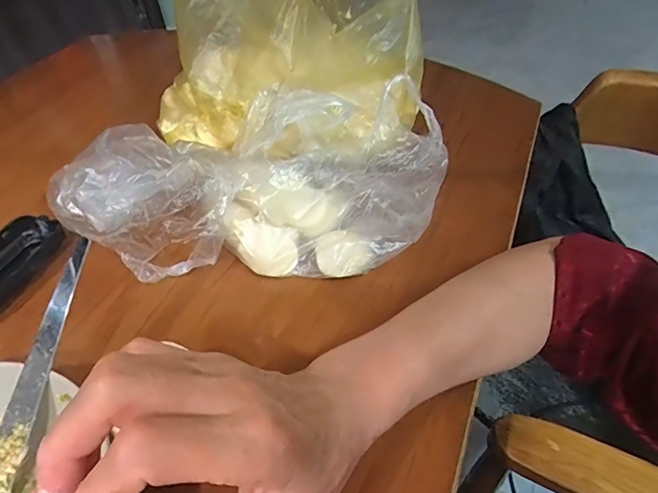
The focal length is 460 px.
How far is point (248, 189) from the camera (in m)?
0.38
